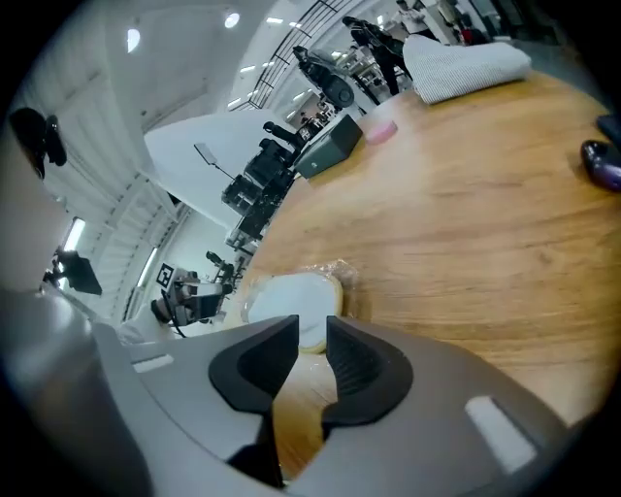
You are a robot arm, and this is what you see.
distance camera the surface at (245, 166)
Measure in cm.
About 270.1 cm.
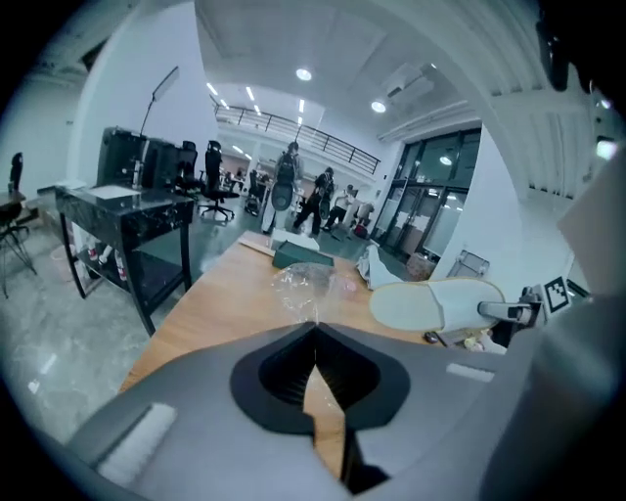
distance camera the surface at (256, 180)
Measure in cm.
About 408.3 cm.
